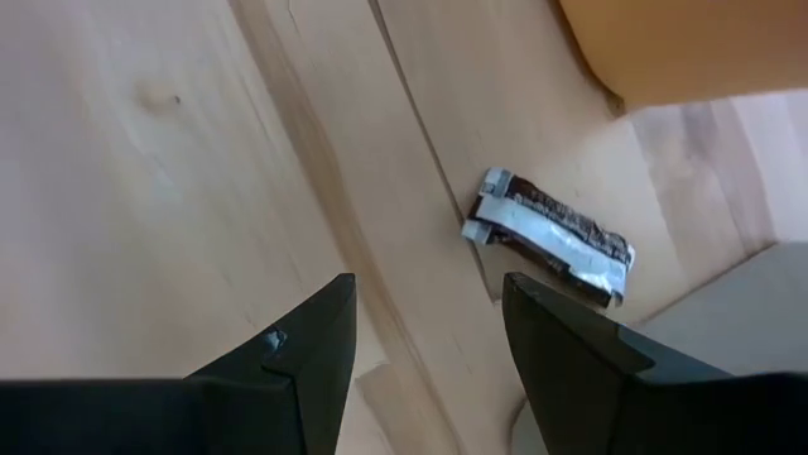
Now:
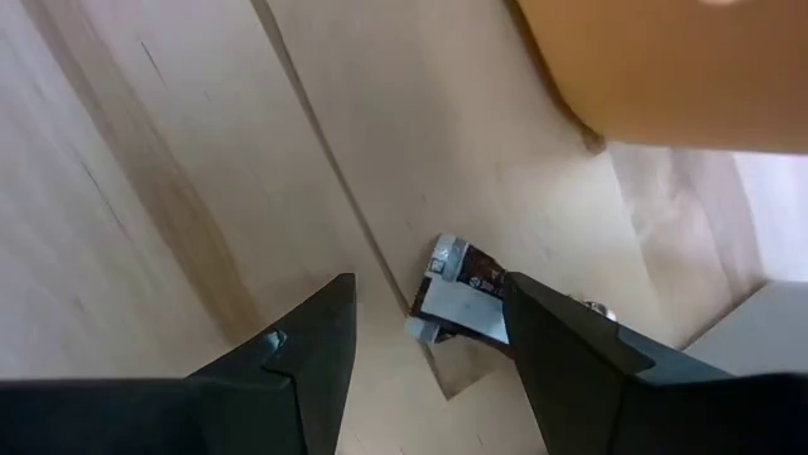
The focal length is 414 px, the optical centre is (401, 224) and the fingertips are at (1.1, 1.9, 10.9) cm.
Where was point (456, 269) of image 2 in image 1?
[503, 190]
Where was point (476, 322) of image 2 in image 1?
[519, 227]
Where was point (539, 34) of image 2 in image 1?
[569, 11]
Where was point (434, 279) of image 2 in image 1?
[486, 197]
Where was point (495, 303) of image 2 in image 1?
[534, 215]
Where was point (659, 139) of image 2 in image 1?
[667, 96]
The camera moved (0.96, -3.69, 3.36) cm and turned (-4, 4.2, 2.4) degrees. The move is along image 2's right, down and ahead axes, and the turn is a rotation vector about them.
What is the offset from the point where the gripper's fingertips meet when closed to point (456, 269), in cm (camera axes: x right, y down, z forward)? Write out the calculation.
Same point in image 1: (503, 190)
Lens distortion: small
With the camera's turn undone = (503, 190) rotated by (4, -4.2, -2.4) degrees = (470, 158)
Shift in y = 158 - 269 = -111 px
Pixels from centre = 158 - 224 = -66 px
Depth = (focal length · move down - pixels from centre · move ahead) / shift = (414 · (-3.69) - (-66) · 3.36) / (-111) = (-1527.66 - (-221.76)) / (-111) = -1305.9 / (-111) = 11.8 cm
Right of the camera = (x - centre x) · depth / focal length = (456 - 401) · 11.8 / 414 = 1.6 cm
Down from the camera = (y - centre y) · depth / focal length = (269 - 224) · 11.8 / 414 = 1.3 cm
Offset = (right, down, depth) - fingertips = (1.6, 1.3, 11.8) - (1.1, 1.9, 10.9) = (0.5, -0.6, 0.9) cm
Is that point where the fingertips would close? maybe
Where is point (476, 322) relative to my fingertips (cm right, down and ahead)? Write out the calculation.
Same point in image 1: (519, 227)
Lens distortion: small
With the camera's turn undone = (519, 227) rotated by (4, -4.2, -2.4) degrees = (486, 194)
Shift in y = 194 - 322 = -128 px
Pixels from centre = 194 - 224 = -30 px
Depth = (focal length · move down - pixels from centre · move ahead) / shift = (414 · (-3.69) - (-30) · 3.36) / (-128) = (-1527.66 - (-100.8)) / (-128) = -1426.86 / (-128) = 11.1 cm
Right of the camera = (x - centre x) · depth / focal length = (476 - 401) · 11.1 / 414 = 2.0 cm
Down from the camera = (y - centre y) · depth / focal length = (322 - 224) · 11.1 / 414 = 2.6 cm
Offset = (right, down, depth) - fingertips = (2.0, 2.6, 11.1) - (1.1, 1.9, 10.9) = (0.9, 0.7, 0.2) cm
Is that point where the fingertips would close? yes
